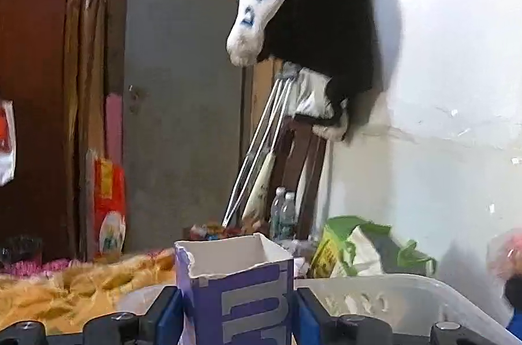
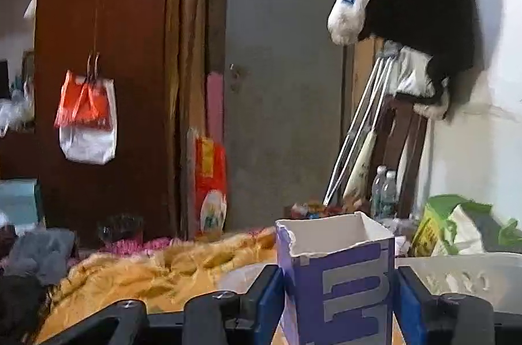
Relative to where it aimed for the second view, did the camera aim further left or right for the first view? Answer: right
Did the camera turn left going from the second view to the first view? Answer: no
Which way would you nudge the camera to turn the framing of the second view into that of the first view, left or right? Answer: right
